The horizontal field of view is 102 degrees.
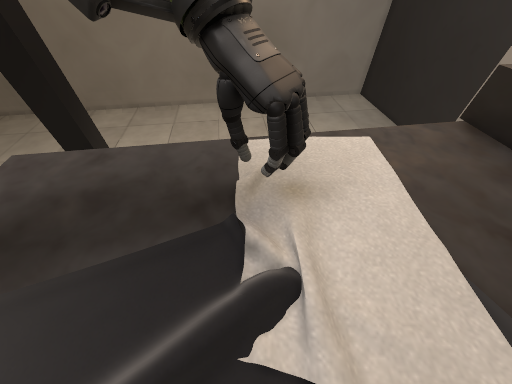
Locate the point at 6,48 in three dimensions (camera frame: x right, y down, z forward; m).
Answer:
(-0.384, -0.221, 0.320)

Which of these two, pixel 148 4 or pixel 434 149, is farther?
pixel 434 149

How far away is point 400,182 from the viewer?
0.24 meters

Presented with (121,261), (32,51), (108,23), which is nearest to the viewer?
(121,261)

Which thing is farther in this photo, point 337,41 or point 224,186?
point 337,41

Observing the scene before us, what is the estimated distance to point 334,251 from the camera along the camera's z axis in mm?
185

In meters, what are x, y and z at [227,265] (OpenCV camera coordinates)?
(-0.024, 0.063, 0.178)

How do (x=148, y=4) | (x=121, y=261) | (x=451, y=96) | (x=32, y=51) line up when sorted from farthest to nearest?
(x=451, y=96)
(x=32, y=51)
(x=121, y=261)
(x=148, y=4)

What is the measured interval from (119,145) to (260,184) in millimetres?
1678

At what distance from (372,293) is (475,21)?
1.75m

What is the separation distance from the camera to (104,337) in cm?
14.3

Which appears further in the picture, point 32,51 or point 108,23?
point 108,23

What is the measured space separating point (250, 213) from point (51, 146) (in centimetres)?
203.3

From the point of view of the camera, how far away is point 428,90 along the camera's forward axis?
1410mm

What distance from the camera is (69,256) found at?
185 millimetres

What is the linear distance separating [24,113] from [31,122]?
222 millimetres

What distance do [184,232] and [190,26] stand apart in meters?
0.17

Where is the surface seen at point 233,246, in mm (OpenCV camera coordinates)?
(-21, 50, 190)

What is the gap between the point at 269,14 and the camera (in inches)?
62.88

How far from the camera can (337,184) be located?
0.796ft

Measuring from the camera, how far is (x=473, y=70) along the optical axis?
1.14 metres

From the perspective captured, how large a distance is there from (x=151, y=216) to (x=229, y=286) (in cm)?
11.2

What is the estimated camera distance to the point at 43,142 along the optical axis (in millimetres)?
1572
